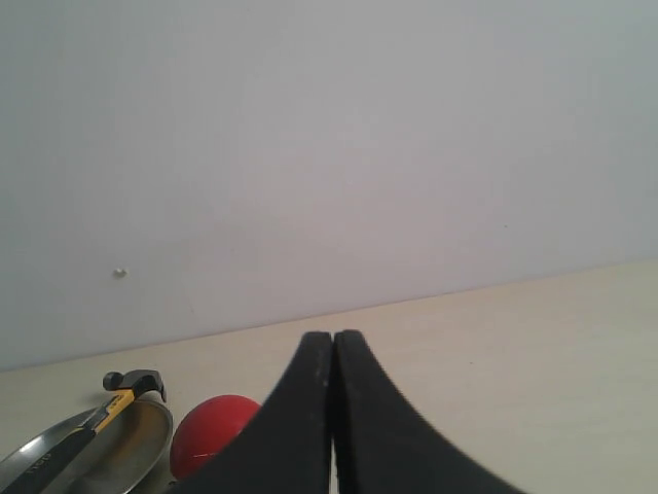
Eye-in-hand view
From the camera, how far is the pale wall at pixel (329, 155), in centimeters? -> It's 62.4 cm away.
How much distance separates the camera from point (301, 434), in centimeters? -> It's 7.5 cm away.
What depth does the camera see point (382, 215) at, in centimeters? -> Its depth is about 64.5 cm.
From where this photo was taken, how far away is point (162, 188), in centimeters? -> Estimated at 66.3 cm.
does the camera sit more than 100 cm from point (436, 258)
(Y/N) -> N.
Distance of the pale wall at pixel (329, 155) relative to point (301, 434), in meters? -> Looks like 0.562 m.
